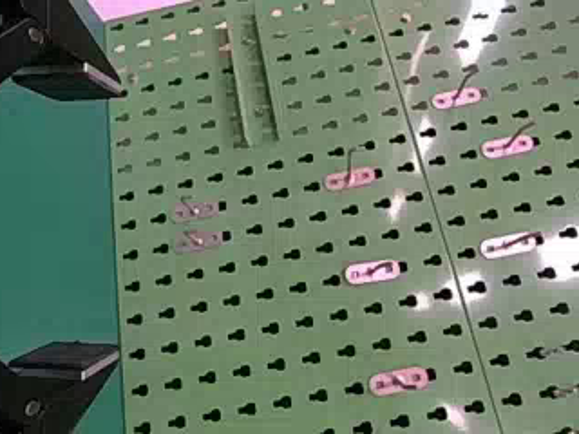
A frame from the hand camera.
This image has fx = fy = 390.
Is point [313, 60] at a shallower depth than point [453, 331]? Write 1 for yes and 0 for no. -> 0
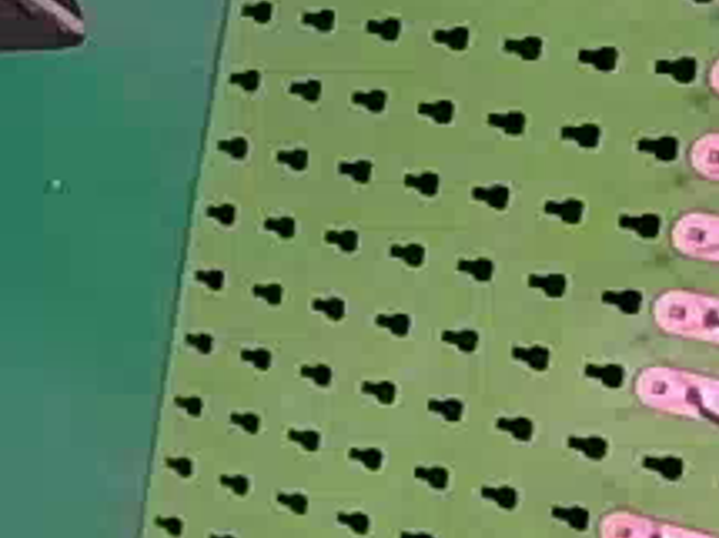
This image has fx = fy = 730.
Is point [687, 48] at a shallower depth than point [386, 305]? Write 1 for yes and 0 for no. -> 1
